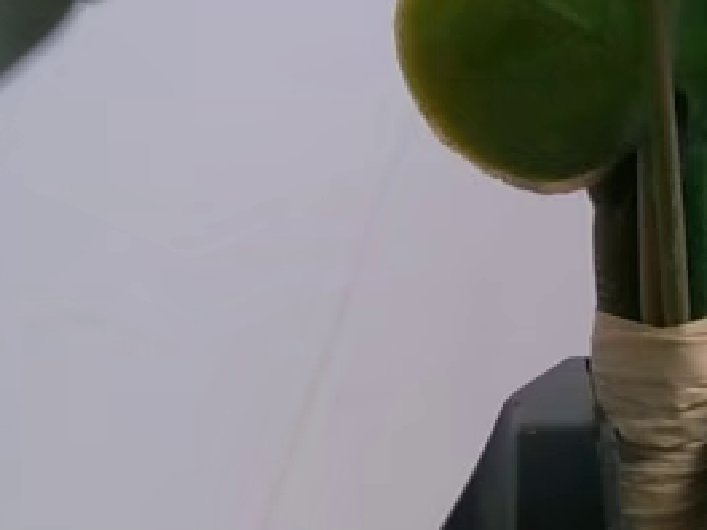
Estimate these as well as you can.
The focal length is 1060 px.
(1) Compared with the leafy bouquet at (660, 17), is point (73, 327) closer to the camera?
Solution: nope
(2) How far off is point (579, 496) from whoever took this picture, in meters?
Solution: about 0.071 m
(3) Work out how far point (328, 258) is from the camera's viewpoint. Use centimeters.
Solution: about 66.9 cm
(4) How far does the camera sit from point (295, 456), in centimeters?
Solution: about 67.7 cm
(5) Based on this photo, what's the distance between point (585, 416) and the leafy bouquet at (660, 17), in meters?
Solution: about 0.032 m
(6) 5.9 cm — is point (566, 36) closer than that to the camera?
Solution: nope
